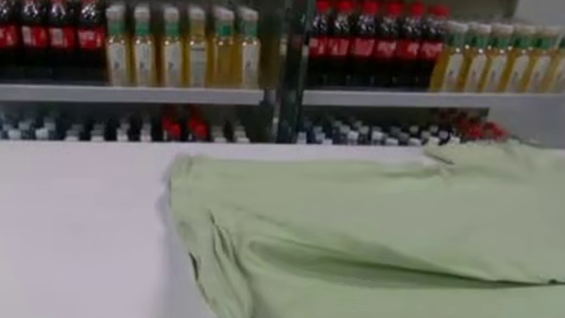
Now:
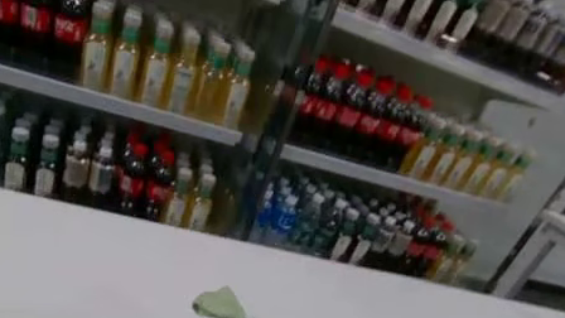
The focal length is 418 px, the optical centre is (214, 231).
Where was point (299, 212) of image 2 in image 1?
hidden
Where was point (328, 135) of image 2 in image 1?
[347, 71]
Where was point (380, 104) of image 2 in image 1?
[392, 25]
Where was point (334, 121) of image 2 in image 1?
[350, 55]
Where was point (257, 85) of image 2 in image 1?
[267, 42]
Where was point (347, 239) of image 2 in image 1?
hidden
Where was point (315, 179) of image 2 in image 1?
[349, 120]
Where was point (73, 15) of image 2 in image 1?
[92, 25]
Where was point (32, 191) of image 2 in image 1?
hidden
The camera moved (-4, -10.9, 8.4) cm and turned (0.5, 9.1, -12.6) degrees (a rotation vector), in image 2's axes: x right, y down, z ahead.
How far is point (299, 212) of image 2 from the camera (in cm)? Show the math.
Same point in image 1: hidden, so can't triangulate
Estimated depth ~ 129.0 cm
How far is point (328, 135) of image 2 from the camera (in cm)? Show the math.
Same point in image 1: (347, 71)
Lens distortion: small
Corrected for the turn = (347, 71) rotated by (-0.5, -9.1, 12.6) degrees = (306, 106)
Shift in y = 106 - 135 = -29 px
Pixels from centre = 106 - 231 = -125 px
Depth = (focal length * move down - pixels from centre * move ahead) / shift = (418 * (-10.9) - (-125) * 8.4) / (-29) = (-4556.2 - (-1050)) / (-29) = -3506.2 / (-29) = 120.9 cm
